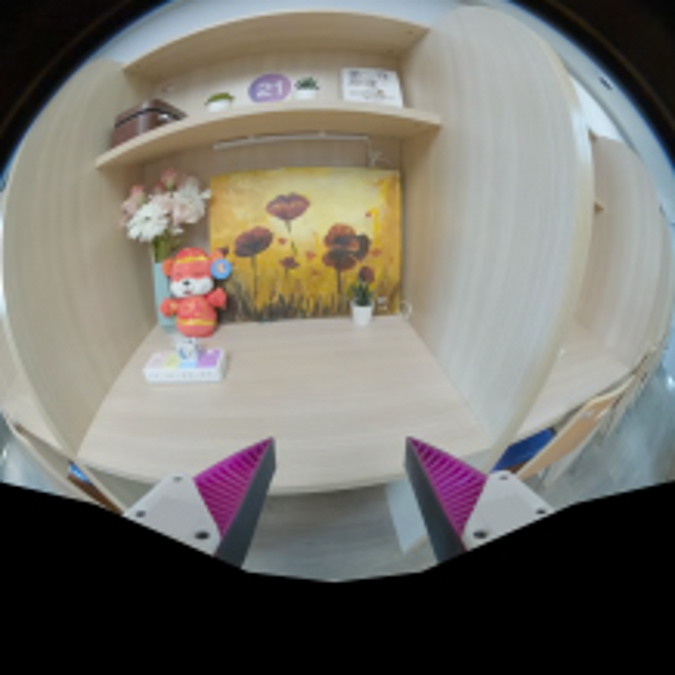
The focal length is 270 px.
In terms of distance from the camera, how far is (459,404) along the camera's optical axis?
44.8 centimetres

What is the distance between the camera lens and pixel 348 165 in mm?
619

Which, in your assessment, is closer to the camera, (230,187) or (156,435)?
(156,435)

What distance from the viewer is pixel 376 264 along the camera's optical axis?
27.08 inches

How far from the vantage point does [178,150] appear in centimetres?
47.7

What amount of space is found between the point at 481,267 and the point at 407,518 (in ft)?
2.67

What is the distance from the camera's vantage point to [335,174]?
593 mm

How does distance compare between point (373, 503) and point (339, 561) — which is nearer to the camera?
point (339, 561)

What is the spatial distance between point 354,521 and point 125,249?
119.9 centimetres

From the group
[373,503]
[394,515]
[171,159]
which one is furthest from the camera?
[373,503]

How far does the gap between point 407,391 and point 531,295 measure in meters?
0.28

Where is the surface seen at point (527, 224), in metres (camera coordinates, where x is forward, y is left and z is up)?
(0.263, -0.249, 0.147)

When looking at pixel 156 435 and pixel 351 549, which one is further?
pixel 351 549

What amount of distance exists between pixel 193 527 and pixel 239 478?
0.138 feet

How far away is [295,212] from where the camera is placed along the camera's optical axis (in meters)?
0.62

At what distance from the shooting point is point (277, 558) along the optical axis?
2.388 ft

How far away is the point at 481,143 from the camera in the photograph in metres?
0.30

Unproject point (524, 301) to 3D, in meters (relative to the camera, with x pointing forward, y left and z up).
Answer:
(0.297, -0.252, 0.048)

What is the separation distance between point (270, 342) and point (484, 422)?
19.16 inches

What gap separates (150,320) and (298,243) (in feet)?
1.65

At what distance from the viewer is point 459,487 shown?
0.09 m

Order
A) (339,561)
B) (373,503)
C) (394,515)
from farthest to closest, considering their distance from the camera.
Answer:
(373,503), (394,515), (339,561)

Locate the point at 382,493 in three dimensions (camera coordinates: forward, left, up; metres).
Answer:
(0.991, -0.190, -0.656)
